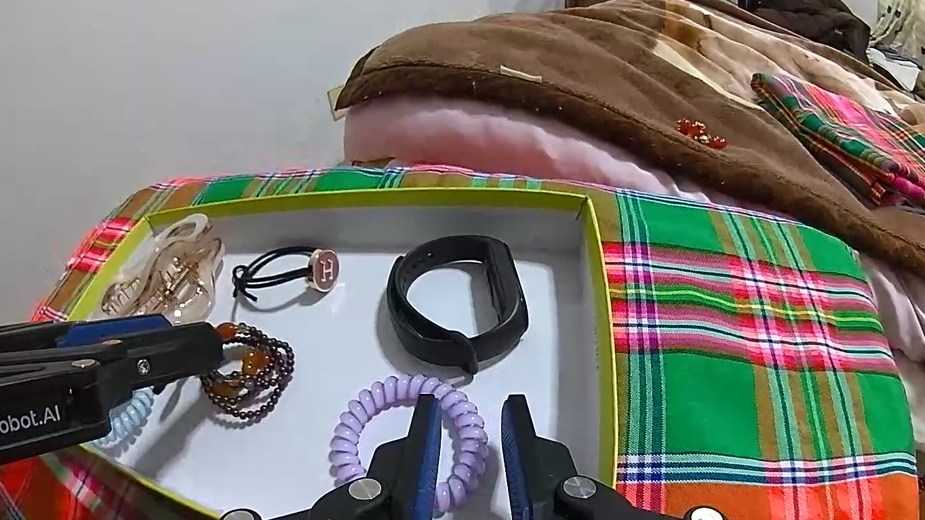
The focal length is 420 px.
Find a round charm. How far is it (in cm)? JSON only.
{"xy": [321, 278], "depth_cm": 18.5}
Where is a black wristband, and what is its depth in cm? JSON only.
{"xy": [427, 340], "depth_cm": 15.0}
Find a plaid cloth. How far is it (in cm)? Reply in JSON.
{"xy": [762, 404], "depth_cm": 13.1}
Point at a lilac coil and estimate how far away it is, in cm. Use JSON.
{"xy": [401, 388], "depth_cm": 14.8}
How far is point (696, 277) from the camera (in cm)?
17.7
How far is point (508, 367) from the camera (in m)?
0.16
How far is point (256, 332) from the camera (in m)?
0.16
